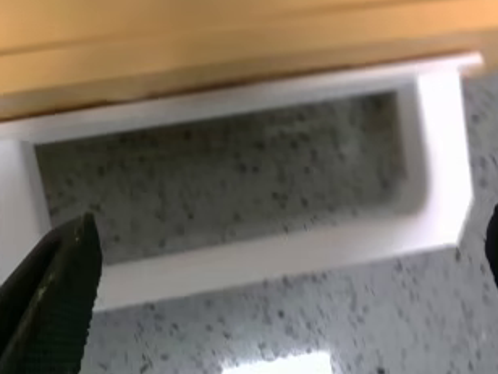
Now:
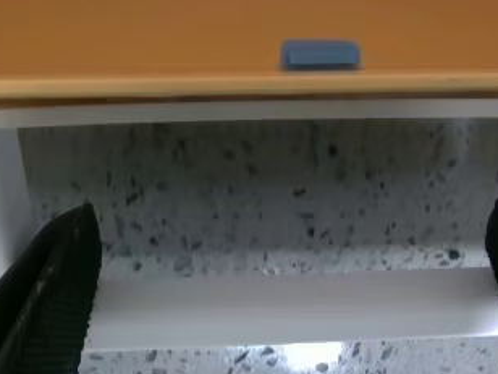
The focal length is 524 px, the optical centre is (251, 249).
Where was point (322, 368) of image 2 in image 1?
out of view
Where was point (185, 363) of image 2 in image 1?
out of view
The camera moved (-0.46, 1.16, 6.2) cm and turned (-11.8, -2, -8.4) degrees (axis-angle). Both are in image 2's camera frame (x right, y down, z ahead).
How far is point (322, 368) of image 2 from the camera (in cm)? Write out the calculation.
In image 1: out of view, so can't triangulate
Depth by eye ≈ 16.1 cm
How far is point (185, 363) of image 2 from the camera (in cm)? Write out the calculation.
In image 1: out of view, so can't triangulate
Depth by eye ≈ 15.8 cm
